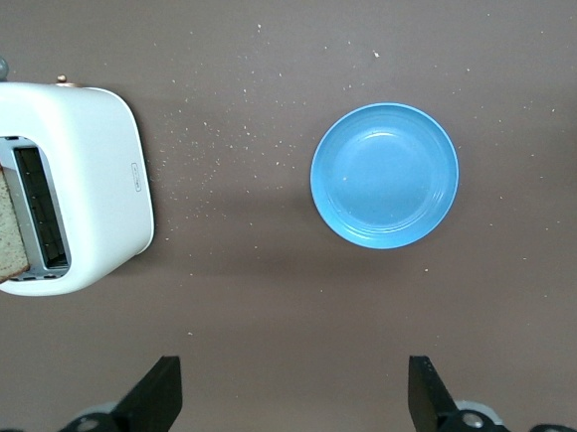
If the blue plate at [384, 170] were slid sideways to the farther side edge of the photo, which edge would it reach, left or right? Left.
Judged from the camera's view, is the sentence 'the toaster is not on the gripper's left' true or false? False.
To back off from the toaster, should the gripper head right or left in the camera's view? Right.
